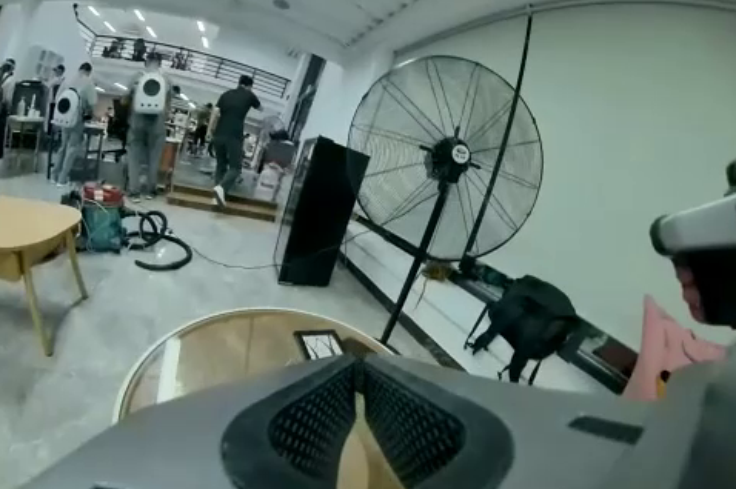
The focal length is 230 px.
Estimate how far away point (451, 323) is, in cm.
139.8
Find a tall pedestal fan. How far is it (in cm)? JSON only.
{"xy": [447, 157], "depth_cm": 87.1}
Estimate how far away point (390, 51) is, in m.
2.871
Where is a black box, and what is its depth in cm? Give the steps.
Pixel: (321, 212)
Edge pixels: (291, 206), (347, 224)
Apparent size = √((347 − 291)² + (224 − 206)²) = 59 px
True size ≈ 46.0 cm
Distance from the camera = focal length × true size ÷ apparent size = 230 × 46.0 ÷ 59 = 179.3 cm
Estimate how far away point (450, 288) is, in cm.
168.5
